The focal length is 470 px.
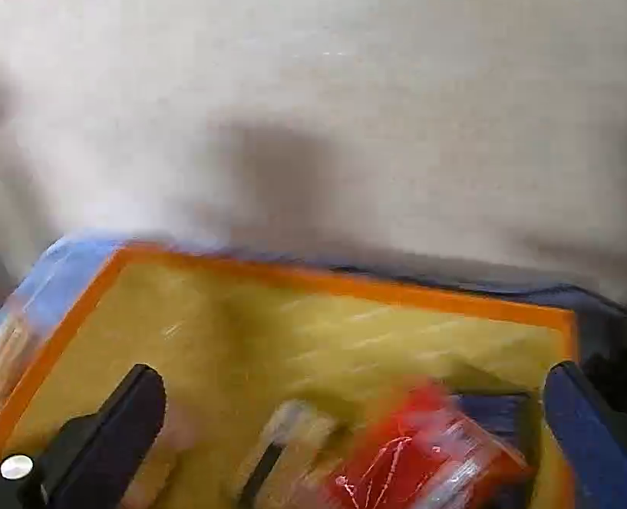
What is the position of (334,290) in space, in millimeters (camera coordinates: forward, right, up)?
(321, 14, -25)

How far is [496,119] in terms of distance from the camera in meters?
0.283

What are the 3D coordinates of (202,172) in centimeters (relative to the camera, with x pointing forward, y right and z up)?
(41.3, -10.0, 7.2)

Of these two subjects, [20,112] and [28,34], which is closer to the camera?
[28,34]

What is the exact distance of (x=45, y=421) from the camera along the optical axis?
270mm

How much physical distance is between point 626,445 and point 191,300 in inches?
13.56

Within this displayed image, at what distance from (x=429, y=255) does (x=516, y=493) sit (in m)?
0.200

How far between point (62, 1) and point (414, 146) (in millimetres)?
334

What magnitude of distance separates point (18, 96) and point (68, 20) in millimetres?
151

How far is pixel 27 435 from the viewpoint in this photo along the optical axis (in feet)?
0.835

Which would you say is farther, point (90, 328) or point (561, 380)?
point (90, 328)

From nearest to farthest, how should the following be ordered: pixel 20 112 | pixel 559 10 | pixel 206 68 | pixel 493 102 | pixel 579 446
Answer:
1. pixel 579 446
2. pixel 559 10
3. pixel 493 102
4. pixel 206 68
5. pixel 20 112

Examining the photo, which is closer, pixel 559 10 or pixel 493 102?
pixel 559 10

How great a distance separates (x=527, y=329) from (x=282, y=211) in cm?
22.4

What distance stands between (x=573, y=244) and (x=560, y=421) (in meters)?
0.265

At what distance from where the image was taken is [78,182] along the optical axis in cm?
49.5

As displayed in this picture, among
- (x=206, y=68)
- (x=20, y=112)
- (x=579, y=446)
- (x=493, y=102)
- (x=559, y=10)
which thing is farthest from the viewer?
(x=20, y=112)

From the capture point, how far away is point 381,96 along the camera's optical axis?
30.3 centimetres

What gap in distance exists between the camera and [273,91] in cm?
33.1

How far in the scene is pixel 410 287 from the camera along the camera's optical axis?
299mm

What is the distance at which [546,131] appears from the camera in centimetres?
27.4

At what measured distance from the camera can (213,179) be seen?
41.4 cm

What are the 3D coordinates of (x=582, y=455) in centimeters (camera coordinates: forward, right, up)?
(8.4, 5.7, -4.5)
